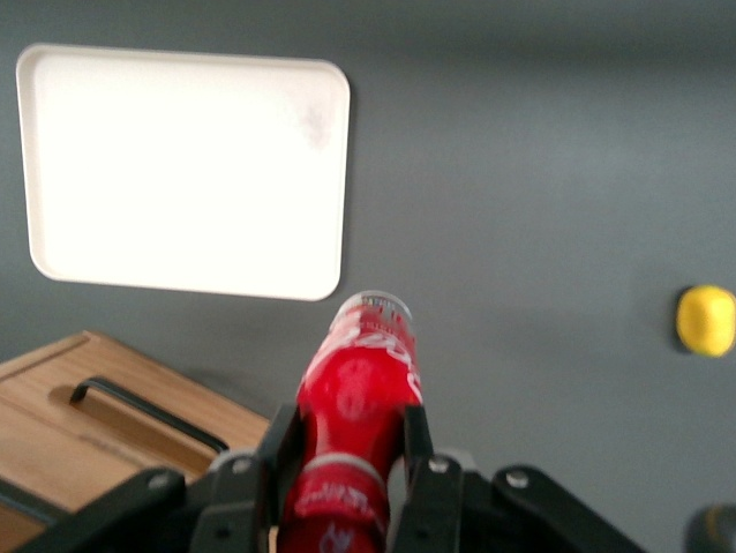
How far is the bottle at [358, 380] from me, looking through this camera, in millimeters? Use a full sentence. The camera is separated from the bottle at [358, 380] by 166 millimeters.
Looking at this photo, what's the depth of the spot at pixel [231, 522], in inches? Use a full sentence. The spot at pixel [231, 522] appears at a camera distance of 3 inches.
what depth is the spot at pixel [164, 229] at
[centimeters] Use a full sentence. In camera coordinates, the spot at pixel [164, 229] has a depth of 54 centimeters.
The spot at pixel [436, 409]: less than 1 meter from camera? Yep
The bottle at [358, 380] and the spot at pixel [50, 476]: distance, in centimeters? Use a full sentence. The vector from the bottle at [358, 380] to the spot at pixel [50, 476] has a length of 34 centimeters.
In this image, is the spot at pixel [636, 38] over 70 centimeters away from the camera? Nope
